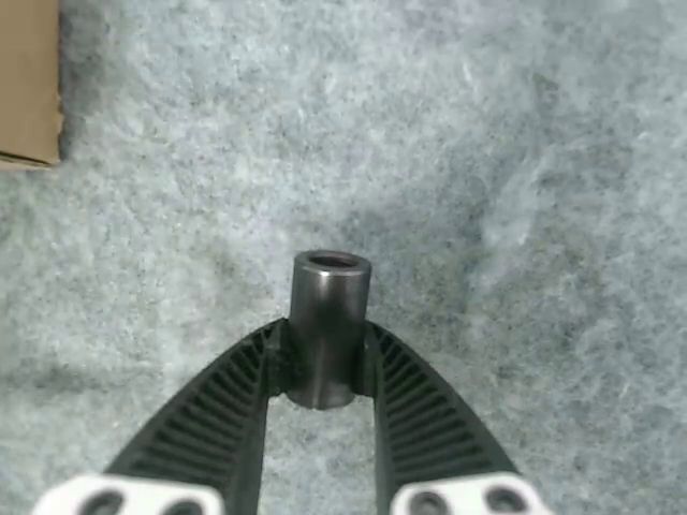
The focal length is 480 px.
The surface at column 249, row 221 sits 0.141 m from the camera.
The depth at the surface at column 274, row 31 is 0.139 m.
Relative to the camera, the surface at column 217, row 471 sits at a depth of 0.081 m.
The range from the camera to the surface at column 252, row 165 is 0.140 m.
The estimated depth of the surface at column 560, row 106 from the camera is 0.134 m.
Relative to the camera, the surface at column 337, row 245 sits at a depth of 0.139 m.
